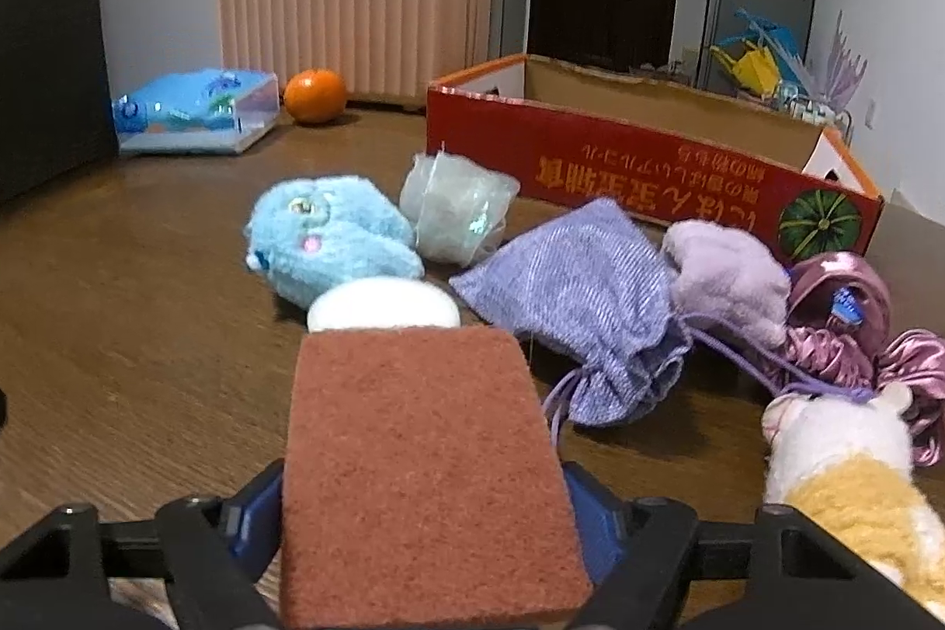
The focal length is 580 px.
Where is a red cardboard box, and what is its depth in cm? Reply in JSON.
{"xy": [651, 162], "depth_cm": 34.0}
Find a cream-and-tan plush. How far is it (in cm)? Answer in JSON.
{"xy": [870, 497], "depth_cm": 11.6}
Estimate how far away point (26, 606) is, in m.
0.052
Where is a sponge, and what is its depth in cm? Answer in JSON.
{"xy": [426, 474], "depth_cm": 12.6}
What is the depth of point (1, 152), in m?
0.390
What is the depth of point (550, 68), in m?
0.540
